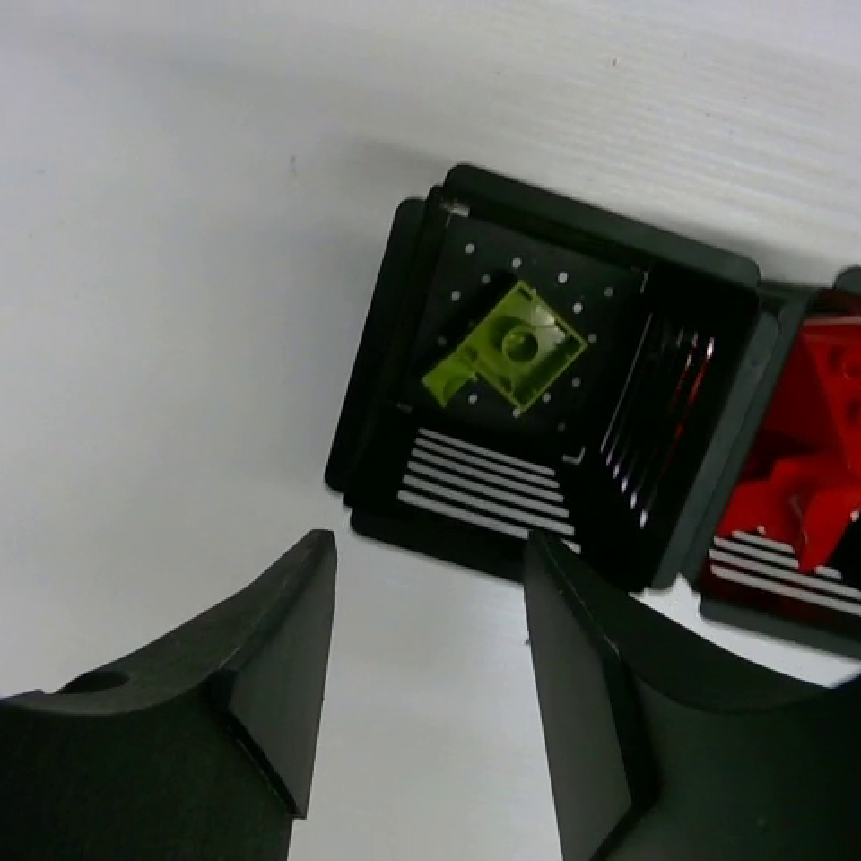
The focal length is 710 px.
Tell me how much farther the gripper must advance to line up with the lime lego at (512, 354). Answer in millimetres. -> 102 mm.
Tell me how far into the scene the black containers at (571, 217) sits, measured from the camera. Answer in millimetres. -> Close to 146 mm.
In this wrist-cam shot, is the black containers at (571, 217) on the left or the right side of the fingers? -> Hmm, right.
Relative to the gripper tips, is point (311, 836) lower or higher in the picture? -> Point (311, 836) is lower in the picture.
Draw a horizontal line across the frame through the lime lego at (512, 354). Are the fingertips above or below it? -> The fingertips appear below the lime lego at (512, 354) in the frame.
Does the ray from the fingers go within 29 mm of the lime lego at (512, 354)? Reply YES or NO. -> NO
